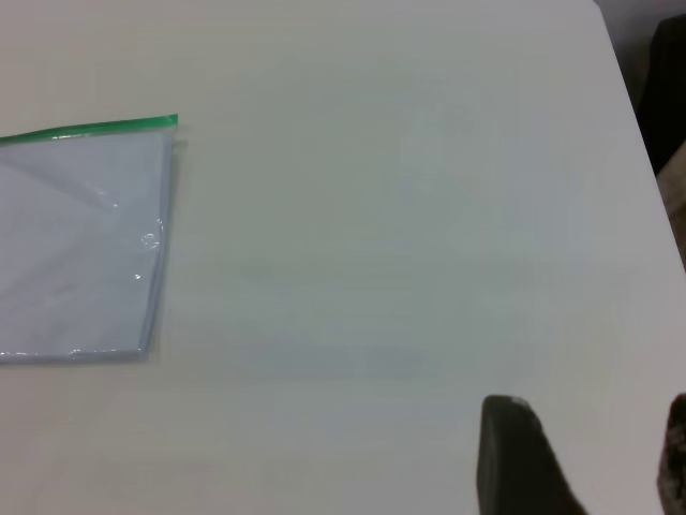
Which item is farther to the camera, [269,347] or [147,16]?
[147,16]

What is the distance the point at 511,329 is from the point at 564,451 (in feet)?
0.317

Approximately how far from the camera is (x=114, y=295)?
53.7cm

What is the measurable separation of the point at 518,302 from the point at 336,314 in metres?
0.146

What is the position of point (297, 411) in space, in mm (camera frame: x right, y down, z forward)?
(-29, 109, 480)

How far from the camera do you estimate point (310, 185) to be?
0.591m

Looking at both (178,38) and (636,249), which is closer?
(636,249)

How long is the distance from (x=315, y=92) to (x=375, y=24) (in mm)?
120

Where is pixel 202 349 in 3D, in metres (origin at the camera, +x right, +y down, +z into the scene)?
(-0.105, 0.067, 0.509)

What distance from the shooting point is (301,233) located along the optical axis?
0.563 m

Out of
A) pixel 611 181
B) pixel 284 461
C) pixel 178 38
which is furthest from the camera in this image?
pixel 178 38

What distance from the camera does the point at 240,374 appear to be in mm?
496

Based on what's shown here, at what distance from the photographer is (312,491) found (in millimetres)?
450

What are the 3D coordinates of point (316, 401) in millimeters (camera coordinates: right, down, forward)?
(-15, 103, 483)

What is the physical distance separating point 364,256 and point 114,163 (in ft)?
0.837

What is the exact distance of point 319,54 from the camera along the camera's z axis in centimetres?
68.3

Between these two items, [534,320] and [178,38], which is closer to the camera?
[534,320]

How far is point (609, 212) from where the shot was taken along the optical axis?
1.858ft

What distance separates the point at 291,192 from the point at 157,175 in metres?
0.127

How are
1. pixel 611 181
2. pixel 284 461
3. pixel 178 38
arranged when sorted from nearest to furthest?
pixel 284 461
pixel 611 181
pixel 178 38

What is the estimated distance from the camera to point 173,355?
0.506 m

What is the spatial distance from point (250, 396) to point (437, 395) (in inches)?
5.48

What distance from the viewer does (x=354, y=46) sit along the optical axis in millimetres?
688
